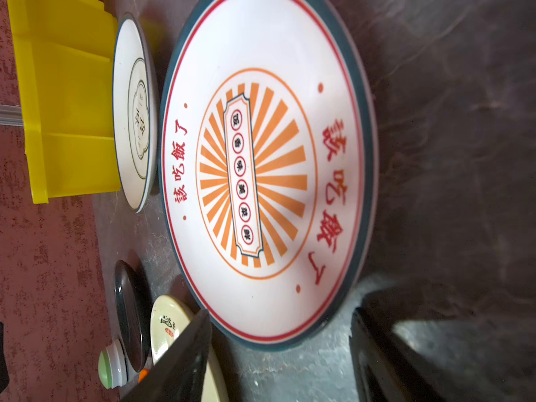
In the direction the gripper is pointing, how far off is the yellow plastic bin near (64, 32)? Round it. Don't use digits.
twenty-six centimetres
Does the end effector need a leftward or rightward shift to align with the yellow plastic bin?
left
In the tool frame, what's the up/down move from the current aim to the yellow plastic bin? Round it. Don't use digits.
thirteen centimetres up
